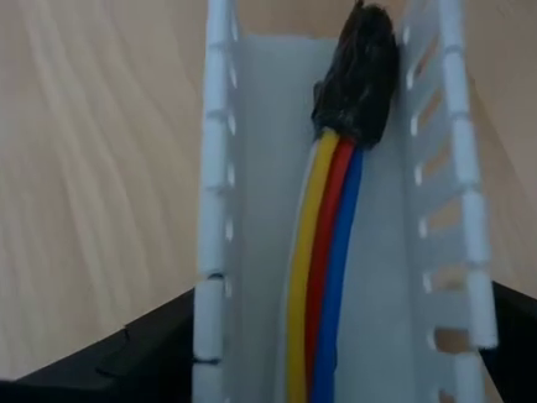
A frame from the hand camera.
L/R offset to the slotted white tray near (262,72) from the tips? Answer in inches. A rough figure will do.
left 1 in

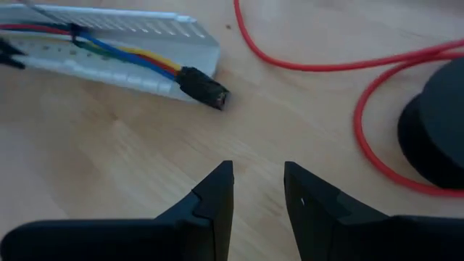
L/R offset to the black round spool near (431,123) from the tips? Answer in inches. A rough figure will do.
right 3 in

